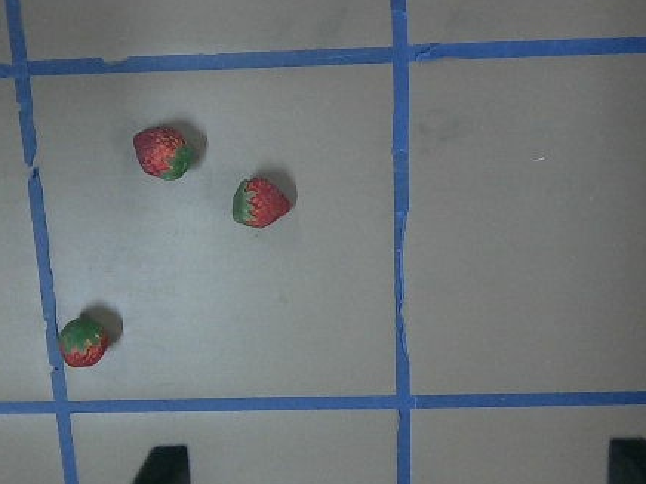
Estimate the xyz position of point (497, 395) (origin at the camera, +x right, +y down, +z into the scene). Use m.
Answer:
(0.122, 0.108, 0.484)

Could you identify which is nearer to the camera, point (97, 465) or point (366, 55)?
point (366, 55)

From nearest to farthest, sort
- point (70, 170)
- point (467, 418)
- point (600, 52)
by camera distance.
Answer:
1. point (600, 52)
2. point (70, 170)
3. point (467, 418)

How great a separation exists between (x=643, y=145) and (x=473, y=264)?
0.436 feet

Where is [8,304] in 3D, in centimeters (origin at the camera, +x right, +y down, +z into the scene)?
(-21.8, 4.3, 48.6)

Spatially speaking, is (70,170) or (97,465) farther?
(97,465)

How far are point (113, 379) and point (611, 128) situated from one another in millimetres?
379

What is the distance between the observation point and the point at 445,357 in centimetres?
47.9

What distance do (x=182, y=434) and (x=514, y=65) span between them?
34.2 centimetres

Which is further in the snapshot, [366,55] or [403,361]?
[403,361]

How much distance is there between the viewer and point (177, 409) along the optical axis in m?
0.500

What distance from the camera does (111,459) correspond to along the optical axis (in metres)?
0.514

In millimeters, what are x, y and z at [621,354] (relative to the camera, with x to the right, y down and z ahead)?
(205, 77, 471)

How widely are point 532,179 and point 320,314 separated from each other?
6.62 inches

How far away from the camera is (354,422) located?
49.5cm

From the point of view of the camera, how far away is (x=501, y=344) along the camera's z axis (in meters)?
0.474

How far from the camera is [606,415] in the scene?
0.483m

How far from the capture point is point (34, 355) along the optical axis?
1.624 feet

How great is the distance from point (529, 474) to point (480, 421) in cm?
5.5

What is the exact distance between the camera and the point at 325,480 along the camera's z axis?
20.01 inches

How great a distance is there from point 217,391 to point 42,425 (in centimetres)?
13.2

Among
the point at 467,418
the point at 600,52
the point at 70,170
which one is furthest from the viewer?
the point at 467,418

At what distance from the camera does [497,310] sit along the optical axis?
46.8cm
